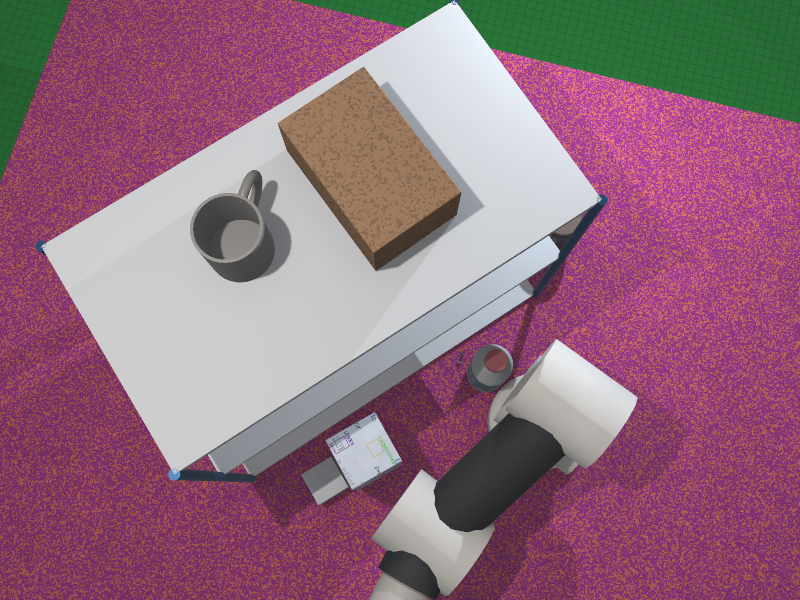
**In the real world, how wide is the box @ (364, 452) (mm)?**
71 millimetres

**How far is the mug @ (234, 232) from me, looking through this camera (mm)?**
865 millimetres

**So how far away from us is the cube @ (325, 480) in this picture (mm)?**
1202 millimetres

